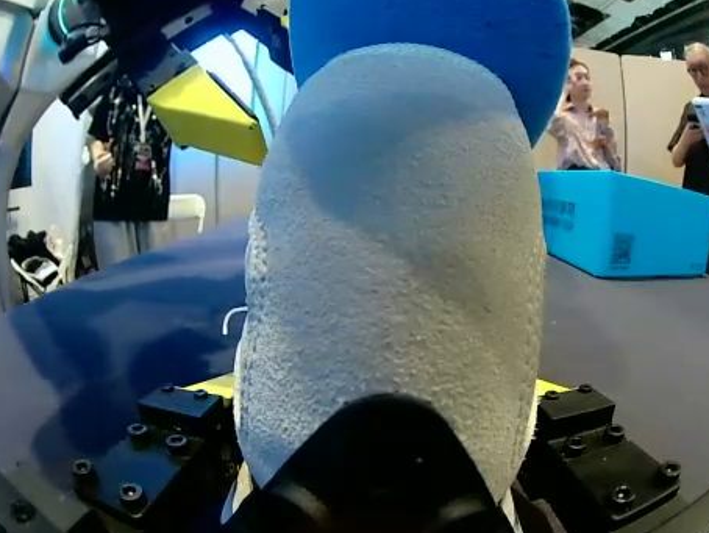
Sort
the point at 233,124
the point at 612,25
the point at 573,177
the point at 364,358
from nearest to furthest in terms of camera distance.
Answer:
the point at 364,358 → the point at 233,124 → the point at 573,177 → the point at 612,25

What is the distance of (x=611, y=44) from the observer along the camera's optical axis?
325.8cm

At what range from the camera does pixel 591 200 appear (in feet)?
1.16

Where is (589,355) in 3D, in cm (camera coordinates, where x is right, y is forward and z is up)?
(15.6, 17.4, -6.2)

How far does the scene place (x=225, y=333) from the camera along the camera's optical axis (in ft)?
0.69

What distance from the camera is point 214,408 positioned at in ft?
0.24

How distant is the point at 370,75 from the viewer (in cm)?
6.1

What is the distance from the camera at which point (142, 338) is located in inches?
7.46

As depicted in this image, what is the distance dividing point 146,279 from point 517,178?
368 millimetres

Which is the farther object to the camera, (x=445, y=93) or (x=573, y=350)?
(x=573, y=350)

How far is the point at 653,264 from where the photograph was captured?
1.083ft

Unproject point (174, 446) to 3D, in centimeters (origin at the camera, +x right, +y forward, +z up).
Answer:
(-4.0, 5.6, -4.0)

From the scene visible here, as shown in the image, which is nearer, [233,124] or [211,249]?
[233,124]

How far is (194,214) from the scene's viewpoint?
1.67 metres

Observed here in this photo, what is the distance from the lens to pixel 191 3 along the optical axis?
99mm

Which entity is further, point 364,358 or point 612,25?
point 612,25

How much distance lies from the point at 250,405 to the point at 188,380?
124 mm

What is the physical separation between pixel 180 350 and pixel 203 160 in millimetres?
1797

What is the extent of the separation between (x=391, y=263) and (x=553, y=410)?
58mm

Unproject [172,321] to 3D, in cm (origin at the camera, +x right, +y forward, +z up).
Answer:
(-13.9, 22.1, -4.3)

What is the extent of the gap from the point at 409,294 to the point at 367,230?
0.01m

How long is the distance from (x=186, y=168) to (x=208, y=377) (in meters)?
1.89

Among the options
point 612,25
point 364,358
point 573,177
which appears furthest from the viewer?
point 612,25
